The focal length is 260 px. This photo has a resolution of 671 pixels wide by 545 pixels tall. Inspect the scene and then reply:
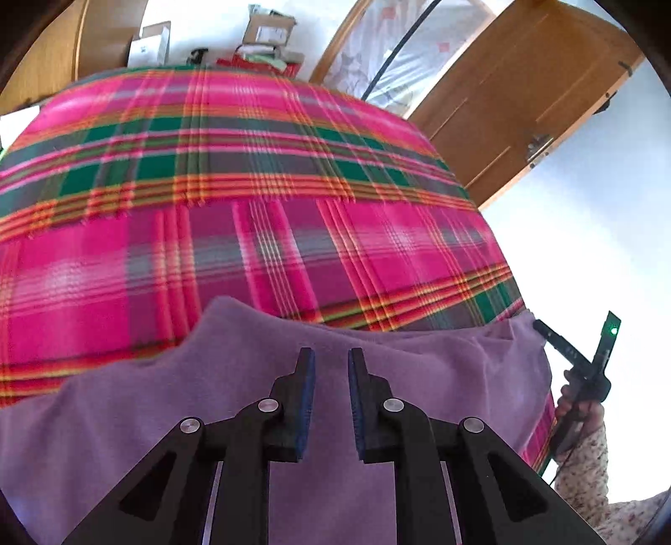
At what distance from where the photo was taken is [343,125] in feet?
1.070

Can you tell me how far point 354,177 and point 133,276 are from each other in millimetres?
233

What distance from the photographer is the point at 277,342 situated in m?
0.133

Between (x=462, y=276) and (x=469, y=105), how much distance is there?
4.613 ft

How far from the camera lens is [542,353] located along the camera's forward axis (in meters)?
0.296

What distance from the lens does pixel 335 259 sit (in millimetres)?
202

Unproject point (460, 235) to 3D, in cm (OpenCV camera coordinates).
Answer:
(17.4, -7.3, 32.6)

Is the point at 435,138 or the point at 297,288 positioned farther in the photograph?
the point at 435,138

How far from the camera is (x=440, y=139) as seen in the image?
127.2 centimetres

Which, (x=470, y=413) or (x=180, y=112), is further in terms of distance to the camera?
(x=180, y=112)

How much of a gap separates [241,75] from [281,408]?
0.455 m

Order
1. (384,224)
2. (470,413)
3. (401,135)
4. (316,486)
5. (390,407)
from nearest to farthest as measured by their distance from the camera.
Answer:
(390,407) → (316,486) → (470,413) → (384,224) → (401,135)

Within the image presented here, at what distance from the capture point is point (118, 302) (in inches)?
4.46

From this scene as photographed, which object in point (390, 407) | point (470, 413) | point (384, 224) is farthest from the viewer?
point (384, 224)

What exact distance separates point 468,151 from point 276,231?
132.3 centimetres

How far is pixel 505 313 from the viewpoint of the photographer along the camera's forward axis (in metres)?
0.300

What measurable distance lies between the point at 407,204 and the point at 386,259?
107mm

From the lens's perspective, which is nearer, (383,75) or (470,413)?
(470,413)

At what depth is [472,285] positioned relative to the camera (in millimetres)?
283

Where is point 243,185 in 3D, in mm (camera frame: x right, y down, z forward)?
(-76, -85, 192)

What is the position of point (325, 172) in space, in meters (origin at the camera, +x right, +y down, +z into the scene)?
(-0.010, -0.119, 0.247)

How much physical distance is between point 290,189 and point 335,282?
9.4cm

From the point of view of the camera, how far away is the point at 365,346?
6.05 inches
